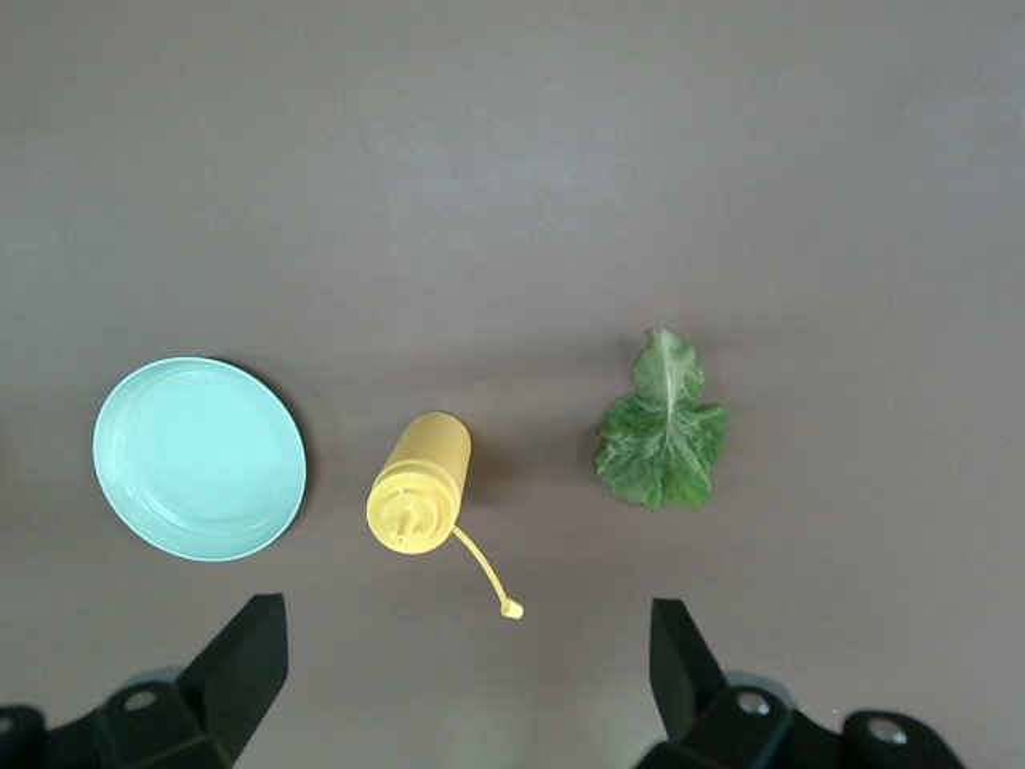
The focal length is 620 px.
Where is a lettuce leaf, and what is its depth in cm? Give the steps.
Position in the image: (663, 439)
Edges: (639, 503), (694, 351)
Size in the image = √((694 − 639)² + (503 − 351)²) = 162 px
Physical size ≈ 15.1 cm
Distance from the camera = focal length × physical size ÷ size in the image = 620 × 15.1 ÷ 162 = 57.8 cm
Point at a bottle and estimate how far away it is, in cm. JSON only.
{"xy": [414, 500], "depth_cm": 41.5}
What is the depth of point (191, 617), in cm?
63.3
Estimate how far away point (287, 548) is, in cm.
61.4
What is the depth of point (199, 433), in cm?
58.2
